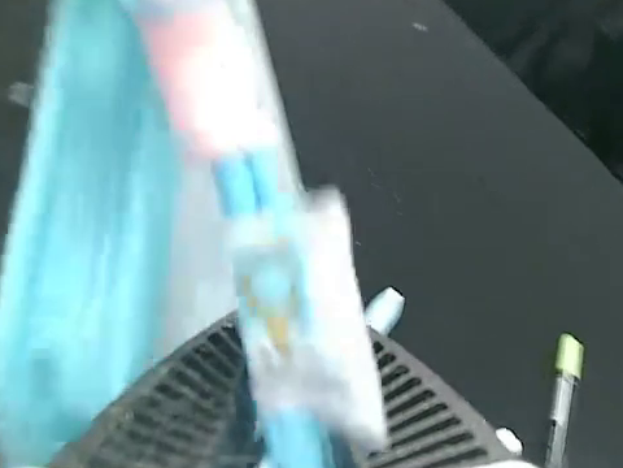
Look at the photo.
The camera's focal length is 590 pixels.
| depth of the pale tag seen at (301, 319) | 10.4 centimeters |
| depth of the point at (326, 178) | 36.5 centimeters |
| depth of the point at (604, 222) | 42.0 centimeters |
| depth of the point at (395, 152) | 39.2 centimeters |
